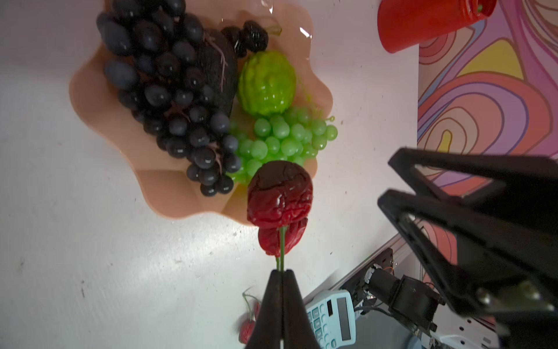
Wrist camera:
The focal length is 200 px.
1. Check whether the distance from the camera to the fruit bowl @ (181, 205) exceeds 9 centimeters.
Yes.
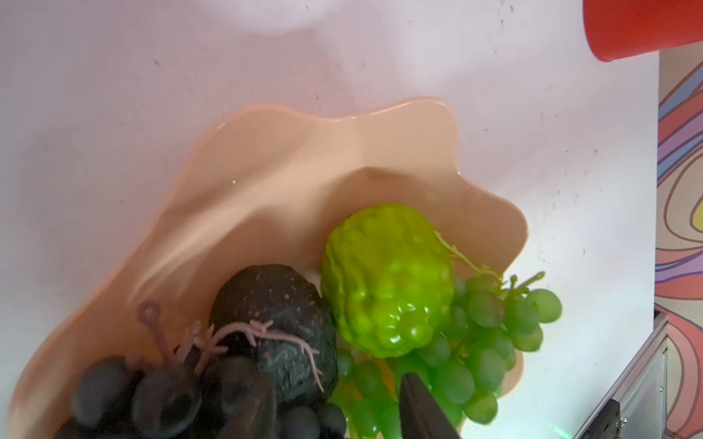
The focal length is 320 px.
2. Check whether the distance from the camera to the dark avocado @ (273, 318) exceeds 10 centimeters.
Yes.
